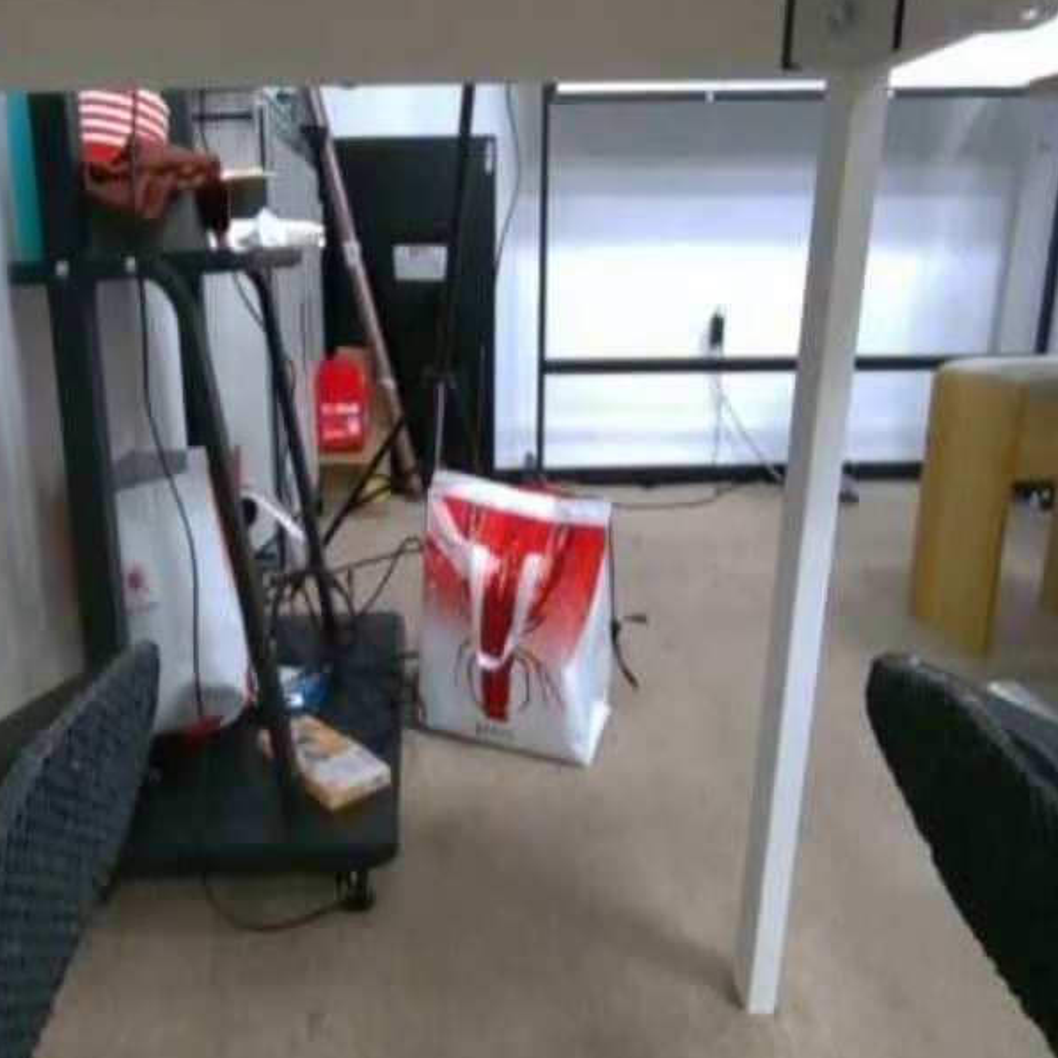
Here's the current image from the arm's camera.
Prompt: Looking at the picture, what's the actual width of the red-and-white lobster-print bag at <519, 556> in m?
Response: Approximately 0.29m.

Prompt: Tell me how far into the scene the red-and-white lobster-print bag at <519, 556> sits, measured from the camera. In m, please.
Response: Approximately 1.29m.

